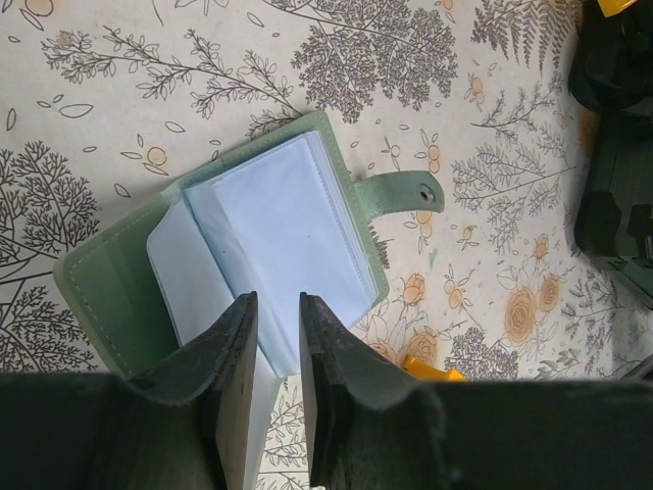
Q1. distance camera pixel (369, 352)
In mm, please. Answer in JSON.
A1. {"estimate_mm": 94}

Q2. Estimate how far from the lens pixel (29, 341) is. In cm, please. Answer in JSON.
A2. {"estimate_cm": 14.2}

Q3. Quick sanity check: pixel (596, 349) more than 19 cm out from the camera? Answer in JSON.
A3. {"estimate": true}

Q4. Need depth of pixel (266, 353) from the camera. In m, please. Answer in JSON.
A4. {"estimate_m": 0.192}

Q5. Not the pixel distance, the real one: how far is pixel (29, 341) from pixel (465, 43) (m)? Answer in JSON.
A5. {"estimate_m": 0.282}

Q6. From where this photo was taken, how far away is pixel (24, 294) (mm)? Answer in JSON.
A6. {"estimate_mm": 141}

